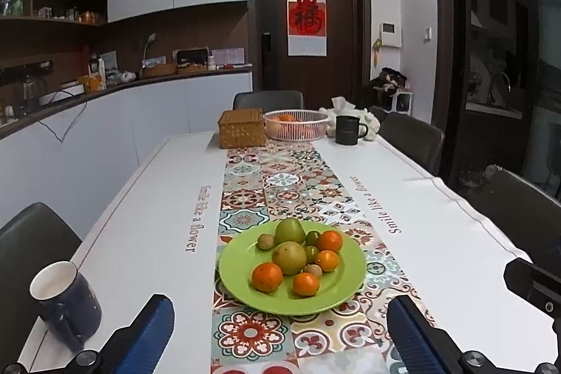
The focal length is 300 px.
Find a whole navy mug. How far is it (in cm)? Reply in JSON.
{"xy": [64, 301], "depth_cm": 27.8}
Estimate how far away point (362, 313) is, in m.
0.368
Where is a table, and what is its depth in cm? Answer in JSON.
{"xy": [149, 237], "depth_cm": 53.2}
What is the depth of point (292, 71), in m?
2.281
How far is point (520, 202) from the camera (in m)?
0.491
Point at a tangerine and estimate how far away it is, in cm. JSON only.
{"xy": [267, 277], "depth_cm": 38.5}
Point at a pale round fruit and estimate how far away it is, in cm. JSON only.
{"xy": [290, 257], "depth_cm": 40.8}
